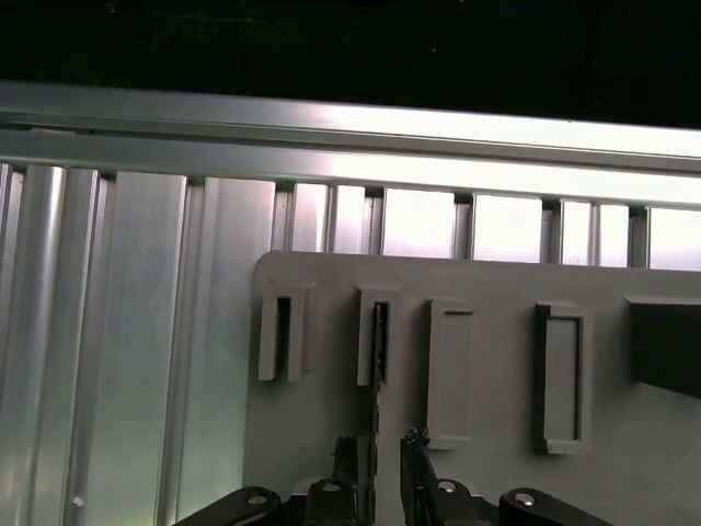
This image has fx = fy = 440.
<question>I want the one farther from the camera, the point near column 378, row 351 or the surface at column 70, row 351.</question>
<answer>surface at column 70, row 351</answer>
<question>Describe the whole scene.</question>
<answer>A grey panel with several raised rectangular slots and frames lies against a shiny, ribbed metal surface. Black gripper fingers reach in from the bottom edge, and a metal rail runs across the scene below a dark background at the top.</answer>
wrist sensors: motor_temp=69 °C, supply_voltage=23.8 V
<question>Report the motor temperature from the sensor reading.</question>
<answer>69 °C</answer>
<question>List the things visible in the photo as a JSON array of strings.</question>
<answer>["grey plate with raised rectangular slots", "ribbed metal surface", "metal rail", "black gripper fingers", "dark block-shaped protrusion"]</answer>
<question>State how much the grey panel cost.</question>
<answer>Can't tell from a photo.</answer>
